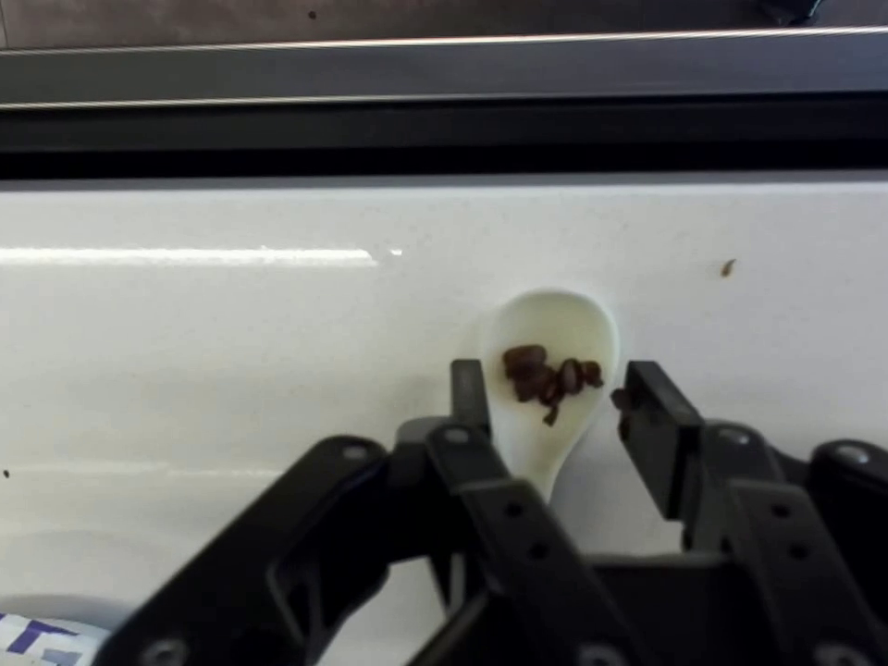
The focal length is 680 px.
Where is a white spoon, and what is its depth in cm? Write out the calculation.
Pixel: (553, 317)
Edge pixels: (481, 347), (596, 415)
Size in the image = √((596 − 481)² + (415 − 347)²) = 134 px
Actual size ≈ 3.7 cm
Depth = focal length × actual size / size in the image = 680 × 3.7 / 134 = 18.8 cm
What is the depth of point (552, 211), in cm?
17.5
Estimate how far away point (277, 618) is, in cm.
8.4
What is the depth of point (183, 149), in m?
0.23
